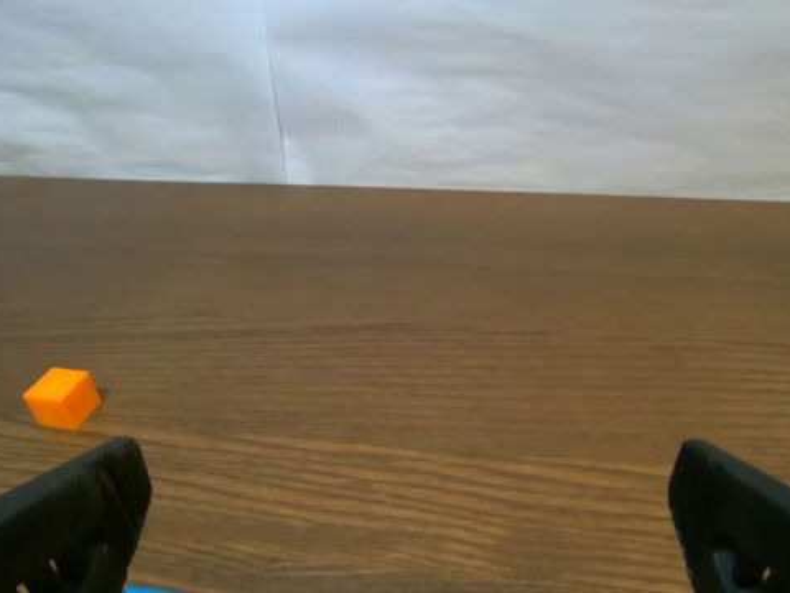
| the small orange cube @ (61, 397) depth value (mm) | 322 |
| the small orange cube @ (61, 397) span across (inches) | 1.6 |
